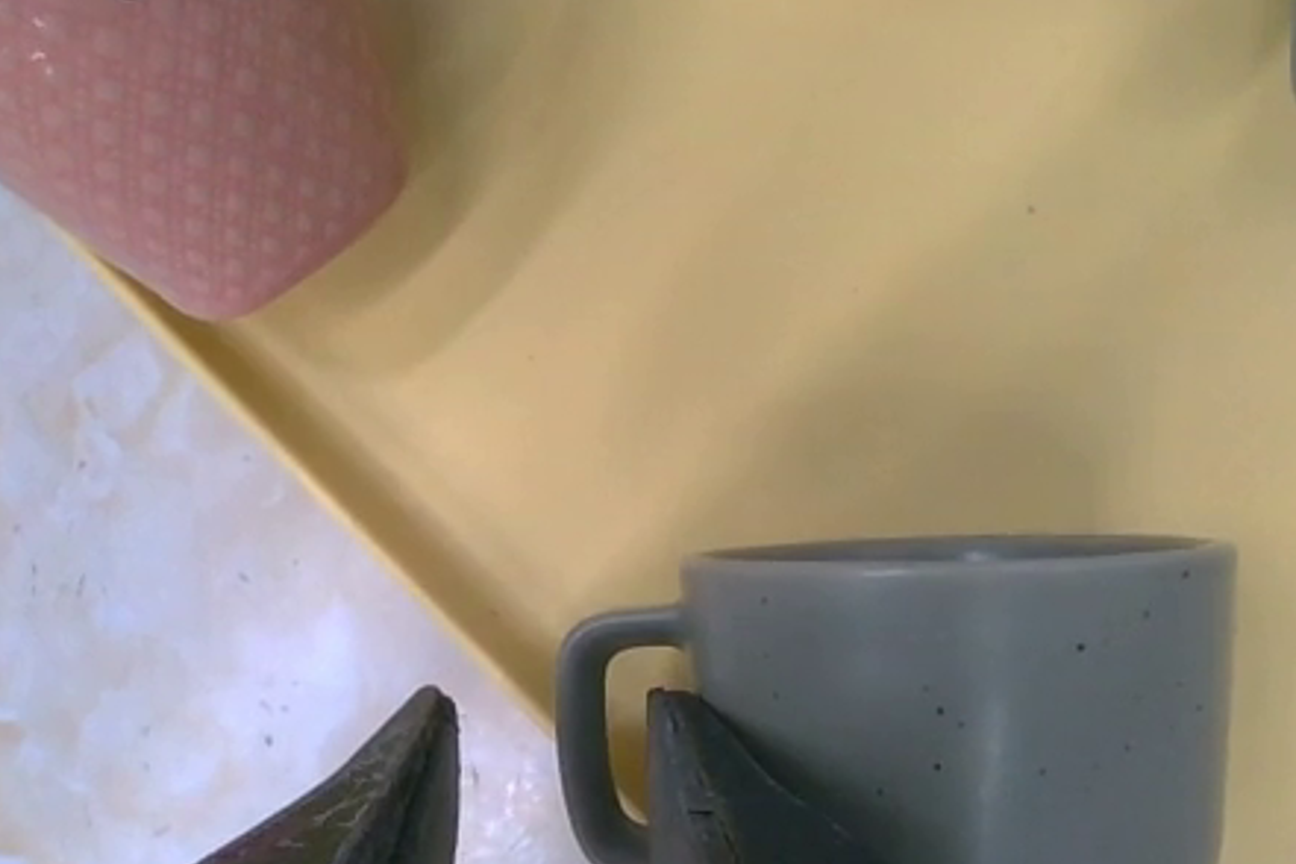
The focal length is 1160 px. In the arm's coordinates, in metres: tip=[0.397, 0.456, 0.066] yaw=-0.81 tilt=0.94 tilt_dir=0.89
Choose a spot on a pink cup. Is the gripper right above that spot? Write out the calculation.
Pink cup: pixel (119, 10)
Going straight down, the gripper lands at: (564, 700)
Offset right in the picture ~ -0.047 m
Offset up in the picture ~ 0.080 m
Picture right, in the arm's axes = (cos(yaw), sin(yaw)) = (cos(-0.81), sin(-0.81)) = (0.689, -0.724)
Picture up, in the arm's axes = (-sin(yaw), cos(yaw)) = (0.724, 0.689)
Move = offset right * picture right + offset up * picture up = -0.047 * (0.689, -0.724) + 0.080 * (0.724, 0.689) = (0.026, 0.089) m
Target = tip + move = (0.397, 0.456) + (0.026, 0.089) = (0.423, 0.545) m
Length of the move = sqrt(0.026**2 + 0.089**2) = 0.093 m
Lined up (within 0.02 m)? 0.093 >= 0.02, so no
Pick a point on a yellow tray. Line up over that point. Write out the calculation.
Yellow tray: pixel (900, 207)
Going straight down, the gripper lands at: (564, 700)
Offset right in the picture ~ 0.048 m
Offset up in the picture ~ 0.076 m
Picture right, in the arm's axes = (cos(yaw), sin(yaw)) = (cos(-0.81), sin(-0.81)) = (0.689, -0.724)
Picture up, in the arm's axes = (-sin(yaw), cos(yaw)) = (0.724, 0.689)
Move = offset right * picture right + offset up * picture up = 0.048 * (0.689, -0.724) + 0.076 * (0.724, 0.689) = (0.088, 0.018) m
Target = tip + move = (0.397, 0.456) + (0.088, 0.018) = (0.485, 0.474) m
Length of the move = sqrt(0.088**2 + 0.018**2) = 0.090 m
Lined up before moving (within 0.02 m)? 0.090 >= 0.02, so no
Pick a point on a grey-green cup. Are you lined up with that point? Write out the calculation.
Grey-green cup: pixel (1006, 706)
Going straight down, the gripper lands at: (564, 700)
Offset right in the picture ~ 0.051 m
Offset up in the picture ~ 0.003 m
Picture right, in the arm's axes = (cos(yaw), sin(yaw)) = (cos(-0.81), sin(-0.81)) = (0.689, -0.724)
Picture up, in the arm's axes = (-sin(yaw), cos(yaw)) = (0.724, 0.689)
Move = offset right * picture right + offset up * picture up = 0.051 * (0.689, -0.724) + 0.003 * (0.724, 0.689) = (0.037, -0.035) m
Target = tip + move = (0.397, 0.456) + (0.037, -0.035) = (0.434, 0.421) m
Length of the move = sqrt(0.037**2 + (-0.035)**2) = 0.051 m
Lined up (within 0.02 m)? 0.051 >= 0.02, so no
